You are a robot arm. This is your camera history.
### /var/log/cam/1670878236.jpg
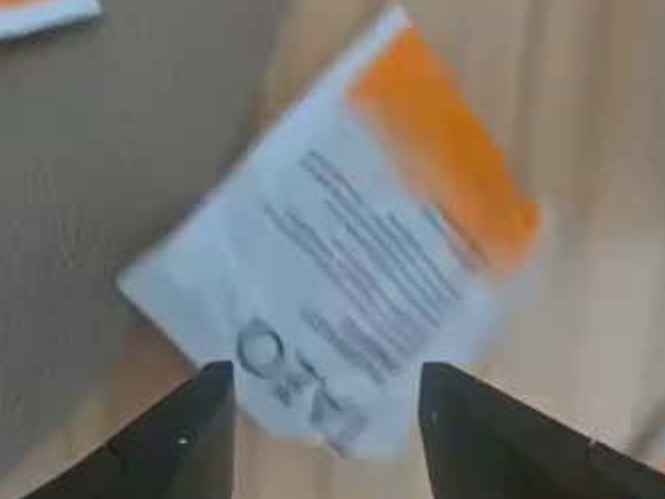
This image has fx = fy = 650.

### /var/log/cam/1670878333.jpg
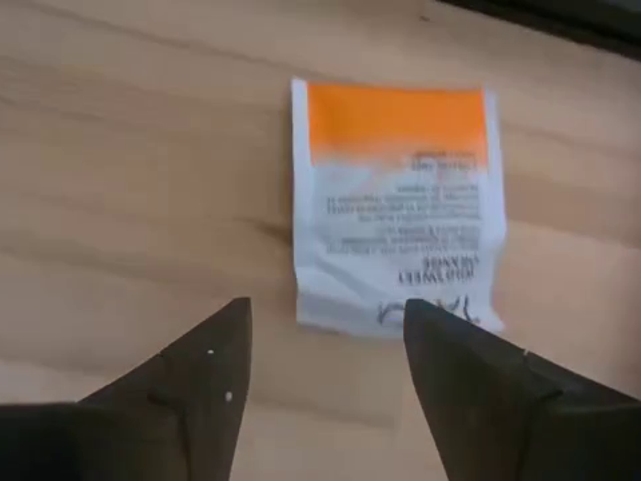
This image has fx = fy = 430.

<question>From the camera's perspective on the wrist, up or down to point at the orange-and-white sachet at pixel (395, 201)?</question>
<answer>Up.</answer>
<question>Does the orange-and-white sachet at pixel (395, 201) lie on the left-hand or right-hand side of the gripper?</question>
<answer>Right.</answer>
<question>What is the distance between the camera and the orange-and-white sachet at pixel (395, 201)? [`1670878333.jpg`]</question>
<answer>About 13.4 centimeters.</answer>
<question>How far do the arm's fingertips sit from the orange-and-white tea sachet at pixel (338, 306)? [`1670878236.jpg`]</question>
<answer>About 3.0 centimeters.</answer>
